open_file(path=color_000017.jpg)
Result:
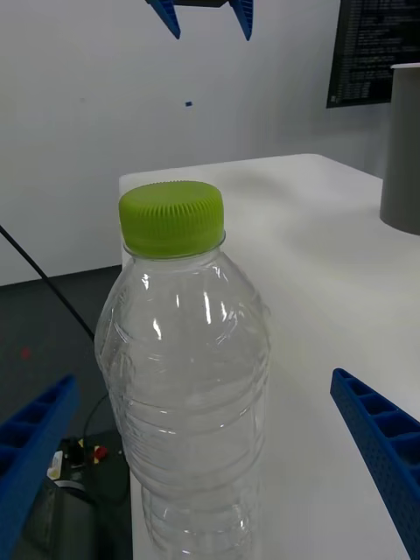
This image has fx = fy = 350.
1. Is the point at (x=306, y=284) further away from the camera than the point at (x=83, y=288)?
no
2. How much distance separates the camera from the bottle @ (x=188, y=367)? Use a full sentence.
The distance between the lens and the bottle @ (x=188, y=367) is 100 millimeters.
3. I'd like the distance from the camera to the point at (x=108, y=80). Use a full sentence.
In camera coordinates, the point at (x=108, y=80) has a depth of 1540 millimeters.
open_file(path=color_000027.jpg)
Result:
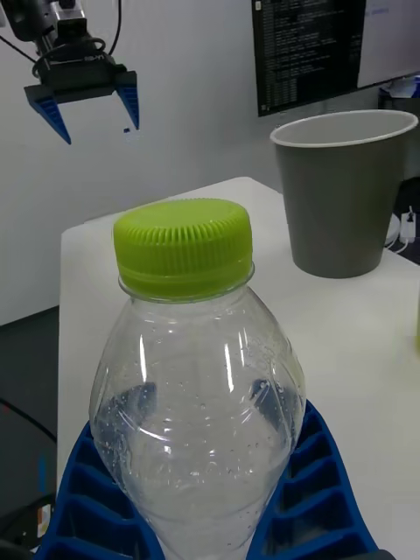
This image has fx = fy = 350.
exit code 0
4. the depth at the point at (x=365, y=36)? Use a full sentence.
Seen from the camera, the point at (x=365, y=36) lies at a depth of 1612 millimeters.
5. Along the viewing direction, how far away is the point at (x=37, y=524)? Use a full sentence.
The picture puts the point at (x=37, y=524) at a depth of 850 millimeters.
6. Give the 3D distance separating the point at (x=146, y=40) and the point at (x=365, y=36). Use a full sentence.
The 3D distance between the point at (x=146, y=40) and the point at (x=365, y=36) comes to 1030 millimeters.
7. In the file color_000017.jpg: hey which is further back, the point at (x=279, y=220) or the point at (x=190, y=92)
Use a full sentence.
Between the point at (x=279, y=220) and the point at (x=190, y=92), the more distant from the lens is the point at (x=190, y=92).
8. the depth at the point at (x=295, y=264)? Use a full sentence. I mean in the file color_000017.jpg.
The picture puts the point at (x=295, y=264) at a depth of 480 millimeters.
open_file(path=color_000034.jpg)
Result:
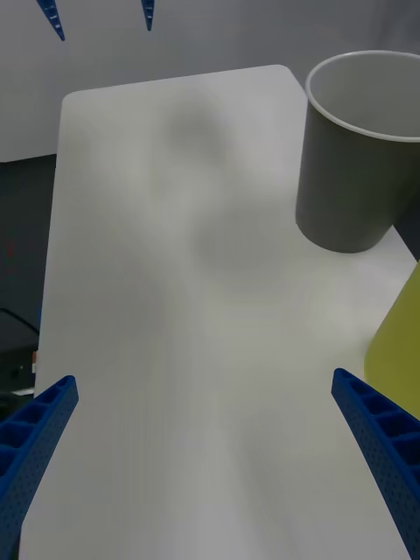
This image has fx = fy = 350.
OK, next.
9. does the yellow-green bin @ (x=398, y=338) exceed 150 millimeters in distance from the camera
yes
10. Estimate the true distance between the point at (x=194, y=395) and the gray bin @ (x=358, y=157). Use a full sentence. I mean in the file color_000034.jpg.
A string stretched from the point at (x=194, y=395) to the gray bin @ (x=358, y=157) would measure 359 millimeters.
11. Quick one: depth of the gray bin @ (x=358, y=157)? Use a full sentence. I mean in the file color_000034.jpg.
The camera sees the gray bin @ (x=358, y=157) at a depth of 406 millimeters.
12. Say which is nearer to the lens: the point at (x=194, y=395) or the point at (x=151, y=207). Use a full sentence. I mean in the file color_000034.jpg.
Of the two, the point at (x=194, y=395) and the point at (x=151, y=207), the one nearest the camera is the point at (x=194, y=395).
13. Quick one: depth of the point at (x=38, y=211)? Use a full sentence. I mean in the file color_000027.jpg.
The z-distance from the camera to the point at (x=38, y=211) is 1717 millimeters.
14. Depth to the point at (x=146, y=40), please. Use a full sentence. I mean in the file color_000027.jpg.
The point at (x=146, y=40) lies at roughly 1546 millimeters from the camera.
